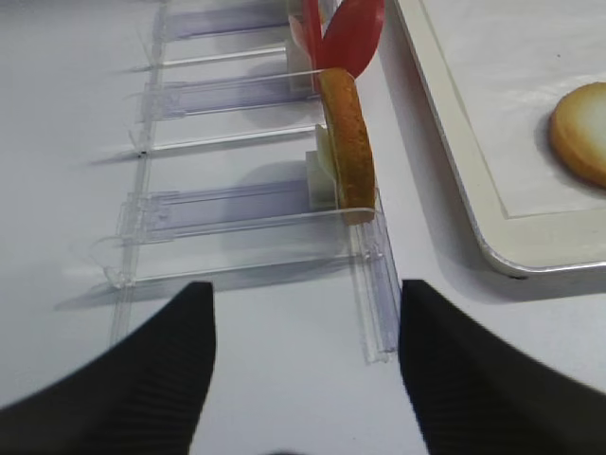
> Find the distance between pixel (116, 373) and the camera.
Approx. 75 mm.
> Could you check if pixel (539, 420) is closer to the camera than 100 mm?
Yes.
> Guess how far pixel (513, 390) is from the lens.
Approx. 68 mm.
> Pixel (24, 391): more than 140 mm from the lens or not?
Yes.
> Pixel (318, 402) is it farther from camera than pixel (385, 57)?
No.
